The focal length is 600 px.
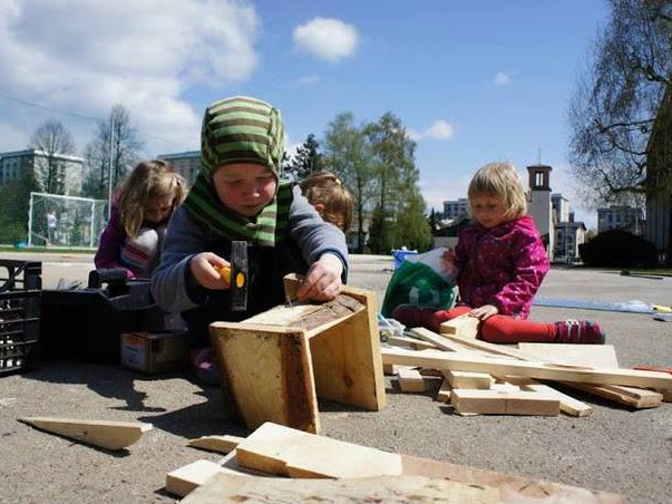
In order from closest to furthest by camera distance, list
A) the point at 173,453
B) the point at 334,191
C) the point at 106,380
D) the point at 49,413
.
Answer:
the point at 173,453 → the point at 49,413 → the point at 106,380 → the point at 334,191

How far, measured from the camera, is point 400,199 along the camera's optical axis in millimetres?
51330

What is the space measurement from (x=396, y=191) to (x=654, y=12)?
88.8 ft

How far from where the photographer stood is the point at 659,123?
2608 cm

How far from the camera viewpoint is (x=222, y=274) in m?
2.23

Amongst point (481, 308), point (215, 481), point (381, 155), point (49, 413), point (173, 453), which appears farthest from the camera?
point (381, 155)

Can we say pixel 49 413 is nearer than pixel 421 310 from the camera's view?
Yes

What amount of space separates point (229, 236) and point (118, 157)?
2520cm

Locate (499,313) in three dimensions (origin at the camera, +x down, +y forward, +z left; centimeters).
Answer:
(40, 392, -106)

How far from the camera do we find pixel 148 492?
1.45 m

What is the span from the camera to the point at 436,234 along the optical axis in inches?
2743

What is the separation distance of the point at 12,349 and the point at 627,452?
2.50 metres

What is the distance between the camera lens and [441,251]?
4.59 meters

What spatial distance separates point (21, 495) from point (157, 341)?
1378 mm

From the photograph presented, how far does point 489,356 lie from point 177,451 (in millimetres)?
1538

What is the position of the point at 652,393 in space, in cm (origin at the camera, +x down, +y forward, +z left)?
(56, 242, -126)

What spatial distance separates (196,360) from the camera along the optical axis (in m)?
2.69

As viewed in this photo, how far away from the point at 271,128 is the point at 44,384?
145 cm

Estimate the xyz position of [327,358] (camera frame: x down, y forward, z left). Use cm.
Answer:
(42, 238, 4)

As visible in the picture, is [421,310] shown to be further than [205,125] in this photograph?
Yes

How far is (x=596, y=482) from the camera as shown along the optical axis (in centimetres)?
159

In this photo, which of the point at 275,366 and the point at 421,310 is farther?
the point at 421,310

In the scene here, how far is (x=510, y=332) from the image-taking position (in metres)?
3.67
